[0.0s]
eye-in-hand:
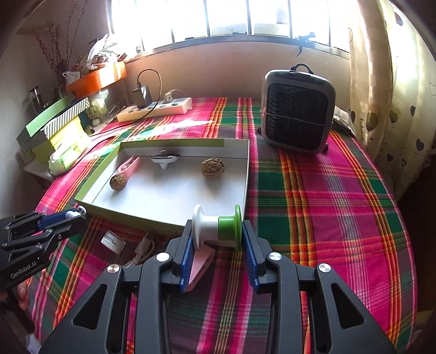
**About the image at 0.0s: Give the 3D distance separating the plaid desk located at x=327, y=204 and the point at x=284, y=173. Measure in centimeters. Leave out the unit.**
7.8

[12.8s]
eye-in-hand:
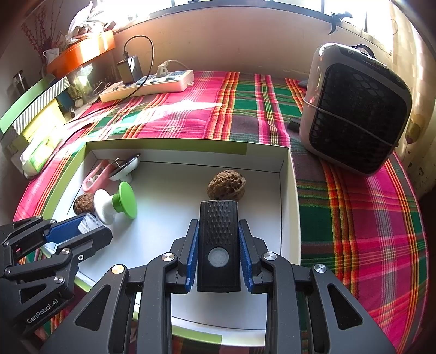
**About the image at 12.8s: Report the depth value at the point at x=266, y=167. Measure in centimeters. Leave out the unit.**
15.4

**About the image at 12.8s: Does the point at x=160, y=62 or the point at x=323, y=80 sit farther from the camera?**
point at x=160, y=62

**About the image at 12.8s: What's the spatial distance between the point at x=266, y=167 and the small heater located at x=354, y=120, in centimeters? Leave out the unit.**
10.2

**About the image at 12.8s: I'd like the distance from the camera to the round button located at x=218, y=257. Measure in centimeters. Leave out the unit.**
9.7

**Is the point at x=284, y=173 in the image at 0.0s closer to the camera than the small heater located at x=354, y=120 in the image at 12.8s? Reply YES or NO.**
NO.

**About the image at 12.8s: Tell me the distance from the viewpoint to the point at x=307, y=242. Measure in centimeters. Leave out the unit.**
11.8

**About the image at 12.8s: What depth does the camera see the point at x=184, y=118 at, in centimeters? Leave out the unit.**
22.6

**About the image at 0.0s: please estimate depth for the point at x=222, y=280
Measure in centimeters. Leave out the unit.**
13.9

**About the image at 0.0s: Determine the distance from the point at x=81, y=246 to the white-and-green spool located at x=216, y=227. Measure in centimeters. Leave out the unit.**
21.1

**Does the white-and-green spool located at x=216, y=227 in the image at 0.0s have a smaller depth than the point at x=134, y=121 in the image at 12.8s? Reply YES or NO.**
YES.

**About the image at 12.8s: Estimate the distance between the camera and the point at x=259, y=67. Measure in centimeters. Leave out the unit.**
37.2

